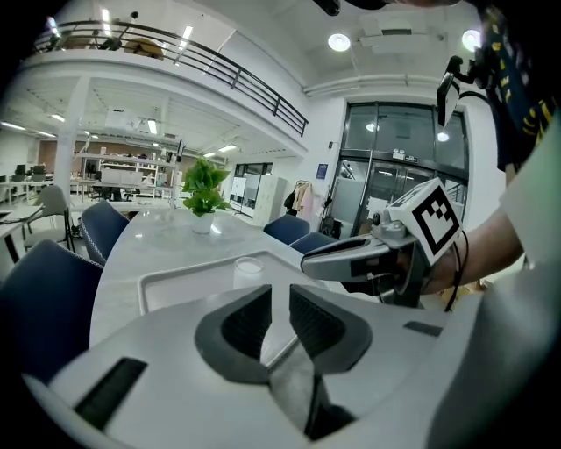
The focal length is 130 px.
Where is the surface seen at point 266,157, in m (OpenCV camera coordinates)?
(-0.611, -2.709, 5.253)

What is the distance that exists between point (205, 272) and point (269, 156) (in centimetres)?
559.0

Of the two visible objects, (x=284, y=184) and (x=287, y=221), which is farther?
(x=284, y=184)

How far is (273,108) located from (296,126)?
1070mm

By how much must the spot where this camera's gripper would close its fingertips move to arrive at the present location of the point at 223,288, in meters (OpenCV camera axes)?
(-0.135, 0.097, 0.156)

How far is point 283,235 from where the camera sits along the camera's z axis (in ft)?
3.391

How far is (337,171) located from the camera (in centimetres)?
371.1

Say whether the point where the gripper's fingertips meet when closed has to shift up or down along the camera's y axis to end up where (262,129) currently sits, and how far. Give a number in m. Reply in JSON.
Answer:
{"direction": "up", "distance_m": 2.234}

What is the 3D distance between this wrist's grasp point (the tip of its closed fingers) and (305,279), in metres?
0.301

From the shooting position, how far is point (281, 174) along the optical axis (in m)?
4.787

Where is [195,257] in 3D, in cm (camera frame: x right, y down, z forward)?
(-26.5, 11.3, 36.7)

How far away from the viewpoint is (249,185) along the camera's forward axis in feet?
19.960

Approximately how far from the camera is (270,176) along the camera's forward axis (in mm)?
4476

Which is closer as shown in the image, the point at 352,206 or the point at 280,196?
the point at 352,206

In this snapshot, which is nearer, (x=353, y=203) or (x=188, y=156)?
(x=353, y=203)

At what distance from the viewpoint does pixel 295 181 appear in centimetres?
437.4

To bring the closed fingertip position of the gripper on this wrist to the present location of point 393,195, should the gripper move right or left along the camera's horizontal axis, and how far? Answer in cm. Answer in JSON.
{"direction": "right", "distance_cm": 284.5}

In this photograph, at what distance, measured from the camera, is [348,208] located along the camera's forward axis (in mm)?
3510

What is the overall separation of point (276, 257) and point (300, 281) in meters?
0.126

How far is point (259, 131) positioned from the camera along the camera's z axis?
2.806m

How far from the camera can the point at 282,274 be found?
1.247 feet

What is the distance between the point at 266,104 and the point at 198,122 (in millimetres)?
1856

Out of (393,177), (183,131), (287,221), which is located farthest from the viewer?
(183,131)

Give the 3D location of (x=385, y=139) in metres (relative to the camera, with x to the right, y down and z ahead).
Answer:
(2.904, -2.269, 2.757)

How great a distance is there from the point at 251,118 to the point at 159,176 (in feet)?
7.296

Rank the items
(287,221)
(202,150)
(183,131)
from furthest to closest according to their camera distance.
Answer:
1. (202,150)
2. (183,131)
3. (287,221)

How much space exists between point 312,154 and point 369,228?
281.2cm
